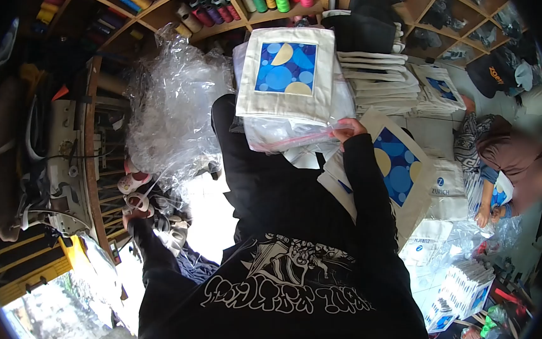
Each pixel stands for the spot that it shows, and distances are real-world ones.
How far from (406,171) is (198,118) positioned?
2.348 feet

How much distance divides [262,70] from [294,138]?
210 millimetres

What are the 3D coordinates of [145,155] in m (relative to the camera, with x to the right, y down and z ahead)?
(-0.587, -0.069, 0.772)

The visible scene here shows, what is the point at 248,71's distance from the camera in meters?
0.49

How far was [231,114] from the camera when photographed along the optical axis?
513 millimetres

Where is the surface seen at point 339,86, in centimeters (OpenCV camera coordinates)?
(17.8, -21.7, 45.3)

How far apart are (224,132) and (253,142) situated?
0.296 ft

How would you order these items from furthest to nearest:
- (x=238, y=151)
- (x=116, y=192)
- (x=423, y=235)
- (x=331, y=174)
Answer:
1. (x=116, y=192)
2. (x=423, y=235)
3. (x=238, y=151)
4. (x=331, y=174)

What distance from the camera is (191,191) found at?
1.11 metres

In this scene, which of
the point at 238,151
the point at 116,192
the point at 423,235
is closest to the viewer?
the point at 238,151

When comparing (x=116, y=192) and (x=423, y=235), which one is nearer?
(x=423, y=235)

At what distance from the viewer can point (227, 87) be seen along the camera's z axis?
0.66 meters

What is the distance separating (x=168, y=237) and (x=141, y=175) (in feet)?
1.77

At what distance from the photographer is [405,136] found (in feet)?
1.43

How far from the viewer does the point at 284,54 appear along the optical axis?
18.10 inches

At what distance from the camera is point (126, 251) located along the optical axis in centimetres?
131.2

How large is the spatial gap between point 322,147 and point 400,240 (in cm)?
67.3

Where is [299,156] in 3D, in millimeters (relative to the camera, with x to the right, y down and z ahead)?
(144, -69, 990)

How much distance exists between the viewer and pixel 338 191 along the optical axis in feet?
1.42

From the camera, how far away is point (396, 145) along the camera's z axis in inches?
17.14

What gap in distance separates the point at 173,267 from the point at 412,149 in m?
0.70

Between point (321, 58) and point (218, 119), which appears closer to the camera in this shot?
point (321, 58)
